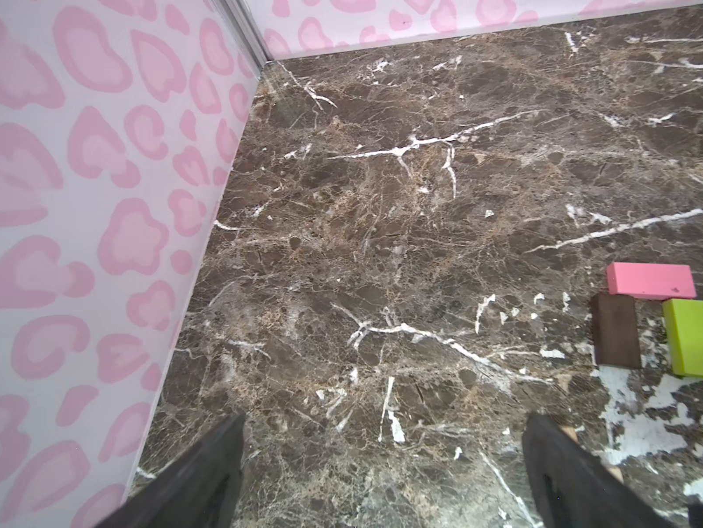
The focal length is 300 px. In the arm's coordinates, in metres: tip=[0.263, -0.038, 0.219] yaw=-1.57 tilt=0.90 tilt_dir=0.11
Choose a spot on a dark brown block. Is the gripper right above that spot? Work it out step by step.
Dark brown block: at (613, 309)
Spot straight below the gripper: (413, 412)
Gap right in the image ≈ 0.186 m
Gap up in the image ≈ 0.080 m
Image right, in the arm's axes = (cos(yaw), sin(yaw)) = (cos(-1.57), sin(-1.57)) = (0.001, -1.000)
Image up, in the arm's axes = (-sin(yaw), cos(yaw)) = (1.000, 0.001)
Move = gap right × image right + gap up × image up = 0.186 × (0.001, -1.000) + 0.080 × (1.000, 0.001) = (0.080, -0.186) m
New position = tip + move = (0.263, -0.038) + (0.080, -0.186) = (0.343, -0.224) m
Distance to move = √(0.080² + (-0.186)²) = 0.202 m
Lined up (within 0.02 m)? 0.202 ≥ 0.02, so no
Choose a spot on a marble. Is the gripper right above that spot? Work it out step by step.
Marble: at (446, 180)
Spot straight below the gripper: (413, 412)
Gap right in the image ≈ 0.053 m
Gap up in the image ≈ 0.244 m
Image right, in the arm's axes = (cos(yaw), sin(yaw)) = (cos(-1.57), sin(-1.57)) = (0.001, -1.000)
Image up, in the arm's axes = (-sin(yaw), cos(yaw)) = (1.000, 0.001)
Move = gap right × image right + gap up × image up = 0.053 × (0.001, -1.000) + 0.244 × (1.000, 0.001) = (0.244, -0.053) m
New position = tip + move = (0.263, -0.038) + (0.244, -0.053) = (0.507, -0.091) m
Distance to move = √(0.244² + (-0.053)²) = 0.250 m
Lined up (within 0.02 m)? 0.250 ≥ 0.02, so no
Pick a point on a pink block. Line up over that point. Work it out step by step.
Pink block: at (645, 281)
Spot straight below the gripper: (413, 412)
Gap right in the image ≈ 0.219 m
Gap up in the image ≈ 0.102 m
Image right, in the arm's axes = (cos(yaw), sin(yaw)) = (cos(-1.57), sin(-1.57)) = (0.001, -1.000)
Image up, in the arm's axes = (-sin(yaw), cos(yaw)) = (1.000, 0.001)
Move = gap right × image right + gap up × image up = 0.219 × (0.001, -1.000) + 0.102 × (1.000, 0.001) = (0.102, -0.219) m
New position = tip + move = (0.263, -0.038) + (0.102, -0.219) = (0.365, -0.257) m
Distance to move = √(0.102² + (-0.219)²) = 0.242 m
Lined up before the move (within 0.02 m)? 0.242 ≥ 0.02, so no
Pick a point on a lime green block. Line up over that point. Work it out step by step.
Lime green block: at (695, 343)
Spot straight below the gripper: (413, 412)
Gap right in the image ≈ 0.240 m
Gap up in the image ≈ 0.049 m
Image right, in the arm's axes = (cos(yaw), sin(yaw)) = (cos(-1.57), sin(-1.57)) = (0.001, -1.000)
Image up, in the arm's axes = (-sin(yaw), cos(yaw)) = (1.000, 0.001)
Move = gap right × image right + gap up × image up = 0.240 × (0.001, -1.000) + 0.049 × (1.000, 0.001) = (0.049, -0.240) m
New position = tip + move = (0.263, -0.038) + (0.049, -0.240) = (0.312, -0.278) m
Distance to move = √(0.049² + (-0.240)²) = 0.245 m
Lined up before the move (within 0.02 m)? 0.245 ≥ 0.02, so no
